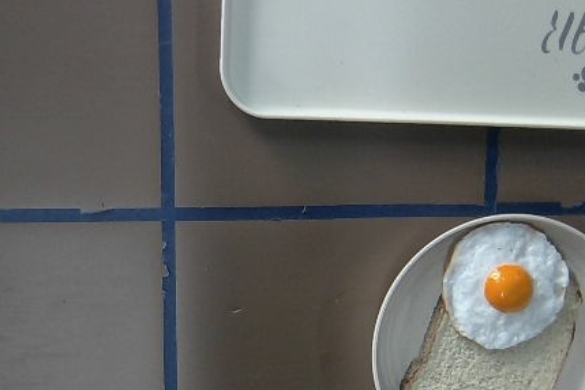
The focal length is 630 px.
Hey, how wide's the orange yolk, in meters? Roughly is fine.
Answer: Just about 0.03 m.
